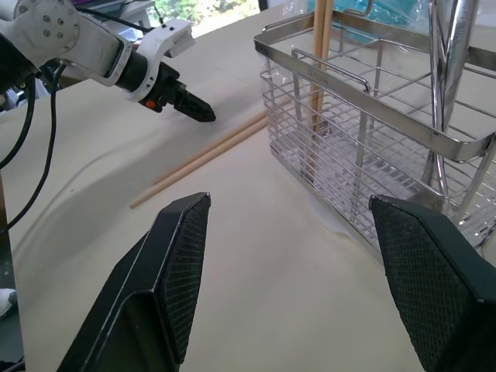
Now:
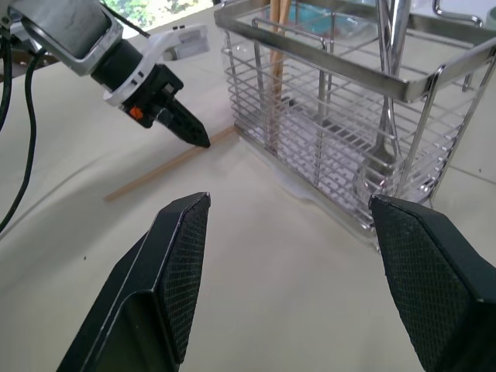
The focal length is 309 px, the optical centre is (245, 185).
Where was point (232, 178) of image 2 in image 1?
[264, 205]
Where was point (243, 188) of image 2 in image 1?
[274, 217]
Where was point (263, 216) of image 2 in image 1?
[292, 250]
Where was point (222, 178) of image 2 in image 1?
[254, 204]
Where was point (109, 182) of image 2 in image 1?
[144, 199]
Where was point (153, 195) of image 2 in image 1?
hidden
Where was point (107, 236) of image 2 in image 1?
hidden
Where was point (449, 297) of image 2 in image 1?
on the gripper
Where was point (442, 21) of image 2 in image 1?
out of view
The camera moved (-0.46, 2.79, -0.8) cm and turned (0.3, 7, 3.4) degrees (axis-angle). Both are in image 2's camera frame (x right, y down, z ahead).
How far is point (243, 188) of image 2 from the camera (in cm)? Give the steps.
Same point in image 1: (274, 217)
Lens distortion: small
Without the rotation = (274, 217) rotated by (-0.3, -7, -3.4) degrees = (238, 218)
Parallax in y = 218 - 188 = 30 px
Pixels from centre = 218 - 185 = 33 px
Depth = (focal length * move down - pixels from centre * move ahead) / parallax = (309 * 2.79 - 33 * (-0.8)) / 30 = (862.11 - (-26.4)) / 30 = 888.51 / 30 = 29.6 cm
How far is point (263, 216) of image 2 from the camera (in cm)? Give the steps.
Same point in image 1: (292, 250)
Lens distortion: small
Without the rotation = (292, 250) rotated by (-0.3, -7, -3.4) degrees = (258, 249)
Parallax in y = 249 - 216 = 33 px
Pixels from centre = 249 - 185 = 64 px
Depth = (focal length * move down - pixels from centre * move ahead) / parallax = (309 * 2.79 - 64 * (-0.8)) / 33 = (862.11 - (-51.2)) / 33 = 913.31 / 33 = 27.7 cm
